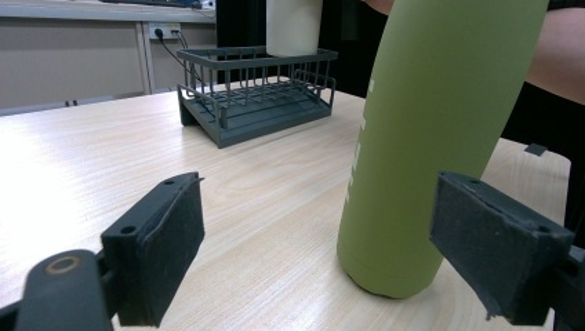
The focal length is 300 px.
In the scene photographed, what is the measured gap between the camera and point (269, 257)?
0.715 feet

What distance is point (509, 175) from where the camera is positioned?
37.1 centimetres

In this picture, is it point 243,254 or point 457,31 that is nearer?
point 457,31

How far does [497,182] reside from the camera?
35.2 centimetres

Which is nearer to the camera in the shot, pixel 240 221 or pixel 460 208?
pixel 460 208

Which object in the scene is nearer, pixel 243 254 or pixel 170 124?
pixel 243 254

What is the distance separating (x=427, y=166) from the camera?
0.471 ft

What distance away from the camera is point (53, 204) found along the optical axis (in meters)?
0.249

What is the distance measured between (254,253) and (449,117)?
0.514ft

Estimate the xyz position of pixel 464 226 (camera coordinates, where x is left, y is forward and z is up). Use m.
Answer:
(-0.048, 0.083, -0.017)

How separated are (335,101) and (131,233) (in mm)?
582

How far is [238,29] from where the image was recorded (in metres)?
1.557

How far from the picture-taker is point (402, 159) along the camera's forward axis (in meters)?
0.148

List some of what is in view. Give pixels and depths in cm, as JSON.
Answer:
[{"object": "green bottle", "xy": [440, 124], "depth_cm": 13.4}]

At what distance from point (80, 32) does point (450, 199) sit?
5.623 ft

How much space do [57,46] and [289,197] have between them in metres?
1.544

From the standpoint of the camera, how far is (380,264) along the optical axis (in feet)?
0.590

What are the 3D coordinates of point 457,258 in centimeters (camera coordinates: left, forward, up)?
(-4.8, 8.7, -2.7)
